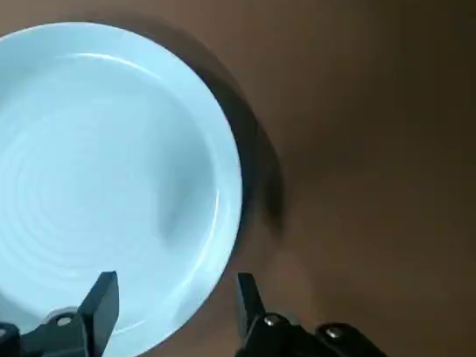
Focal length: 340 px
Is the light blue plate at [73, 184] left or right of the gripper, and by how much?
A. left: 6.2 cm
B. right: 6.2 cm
A
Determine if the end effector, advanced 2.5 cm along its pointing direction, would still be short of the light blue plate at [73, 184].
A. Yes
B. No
A
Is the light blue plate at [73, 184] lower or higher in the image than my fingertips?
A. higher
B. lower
A
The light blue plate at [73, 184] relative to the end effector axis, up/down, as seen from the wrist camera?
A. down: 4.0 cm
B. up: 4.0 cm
B
